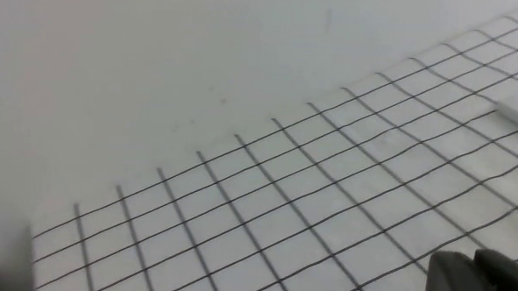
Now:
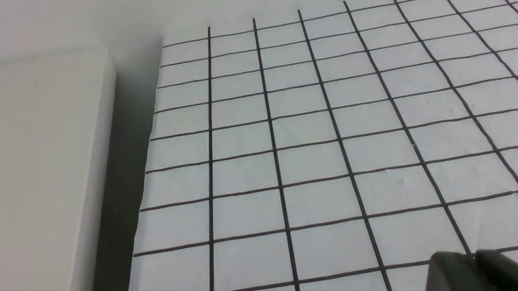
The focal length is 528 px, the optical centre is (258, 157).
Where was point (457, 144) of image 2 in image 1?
[325, 287]
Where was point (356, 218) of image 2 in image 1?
out of view
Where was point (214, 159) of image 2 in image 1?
out of view
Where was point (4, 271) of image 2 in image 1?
out of view
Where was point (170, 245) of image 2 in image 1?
out of view
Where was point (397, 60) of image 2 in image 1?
[257, 207]
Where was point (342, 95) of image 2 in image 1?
[216, 256]
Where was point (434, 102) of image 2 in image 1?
[297, 245]
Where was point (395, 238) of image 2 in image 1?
out of view
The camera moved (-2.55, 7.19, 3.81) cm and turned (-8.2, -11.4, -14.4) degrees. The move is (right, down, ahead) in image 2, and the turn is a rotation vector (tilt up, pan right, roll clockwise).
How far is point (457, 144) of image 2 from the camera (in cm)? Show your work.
Match in image 1: (325, 287)
Lens distortion: small
With the camera's turn undone = (325, 287) rotated by (8.2, 11.4, 14.4) degrees = (405, 239)
Shift in y = 239 - 144 = 95 px
Pixels from centre = 239 - 157 = 82 px
Depth = (focal length × move down - pixels from centre × move ahead) / shift = (528 × 7.19 - 82 × 3.81) / 95 = (3796.32 - 312.42) / 95 = 3483.9 / 95 = 36.7 cm
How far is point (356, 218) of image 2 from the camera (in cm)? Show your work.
Match in image 1: out of view, so can't triangulate
Estimated depth ≈ 33.4 cm
